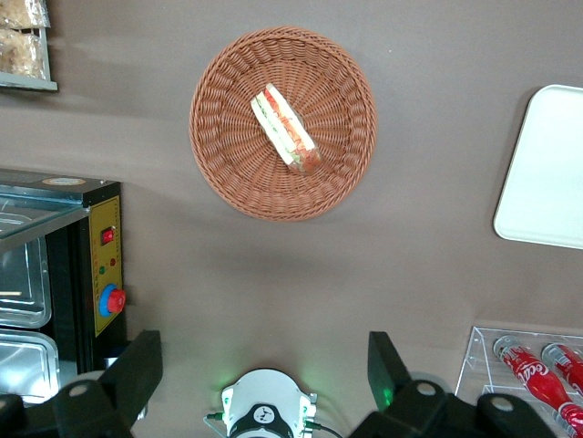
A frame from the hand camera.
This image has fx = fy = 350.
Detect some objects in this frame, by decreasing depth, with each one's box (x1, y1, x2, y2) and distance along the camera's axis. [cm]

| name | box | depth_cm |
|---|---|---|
| clear plastic bin | [455, 327, 583, 438] | 72.6 |
| white tray | [494, 85, 583, 249] | 62.3 |
| red soda bottle | [494, 336, 583, 438] | 61.2 |
| round wicker basket | [189, 26, 376, 221] | 57.7 |
| clear plastic bin | [0, 329, 59, 404] | 57.0 |
| clear plastic bin | [0, 212, 52, 328] | 54.1 |
| packaged bread | [0, 29, 46, 79] | 53.7 |
| black toaster oven | [0, 169, 128, 404] | 53.6 |
| packaged bread | [251, 83, 322, 174] | 51.2 |

